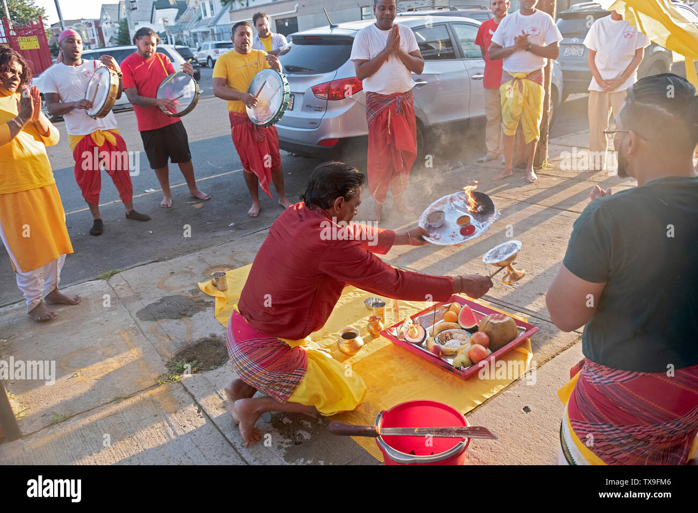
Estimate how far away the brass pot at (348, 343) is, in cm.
336.3
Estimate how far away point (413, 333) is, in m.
3.37
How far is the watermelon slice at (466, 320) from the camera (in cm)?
343.2
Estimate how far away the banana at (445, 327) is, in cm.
341.4
